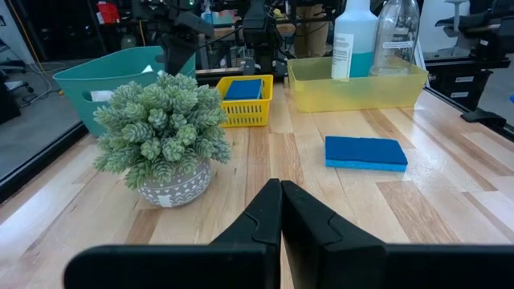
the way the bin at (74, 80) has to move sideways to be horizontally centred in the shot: right.
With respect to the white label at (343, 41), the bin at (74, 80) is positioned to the left in the frame.
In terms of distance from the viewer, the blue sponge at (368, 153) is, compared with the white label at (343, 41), closer.
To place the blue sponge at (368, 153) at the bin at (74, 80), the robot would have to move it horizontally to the left in the image.
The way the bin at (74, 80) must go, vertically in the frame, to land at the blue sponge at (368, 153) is down.
